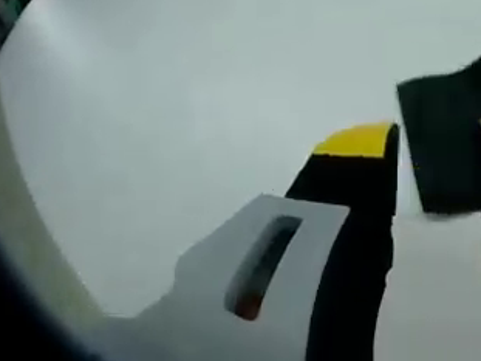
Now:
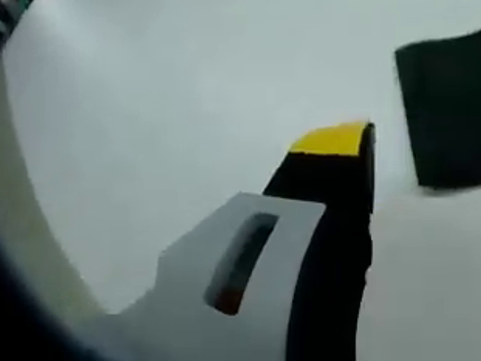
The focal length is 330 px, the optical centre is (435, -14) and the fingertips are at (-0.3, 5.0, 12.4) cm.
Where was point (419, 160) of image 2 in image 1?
[421, 189]
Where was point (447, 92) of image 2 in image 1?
[443, 128]
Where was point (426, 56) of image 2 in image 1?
[425, 92]
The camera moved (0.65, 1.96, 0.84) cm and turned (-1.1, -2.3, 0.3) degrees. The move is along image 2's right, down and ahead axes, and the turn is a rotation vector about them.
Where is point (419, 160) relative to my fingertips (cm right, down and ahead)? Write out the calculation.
In image 1: (421, 189)
Lens distortion: too large to triangulate
Depth ≈ 14.2 cm
Right of the camera ≈ -0.8 cm
Down from the camera ≈ 8.3 cm
Offset = (right, down, depth) − fingertips = (-0.8, 8.3, 14.2) − (-0.3, 5.0, 12.4) = (-0.5, 3.3, 1.8) cm
Between the fingers? no
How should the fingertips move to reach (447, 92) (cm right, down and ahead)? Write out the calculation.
In image 1: (443, 128)
Lens distortion: too large to triangulate
Depth ≈ 16.9 cm
Right of the camera ≈ 0.6 cm
Down from the camera ≈ 5.6 cm
Offset = (right, down, depth) − fingertips = (0.6, 5.6, 16.9) − (-0.3, 5.0, 12.4) = (0.9, 0.6, 4.5) cm
Between the fingers? no
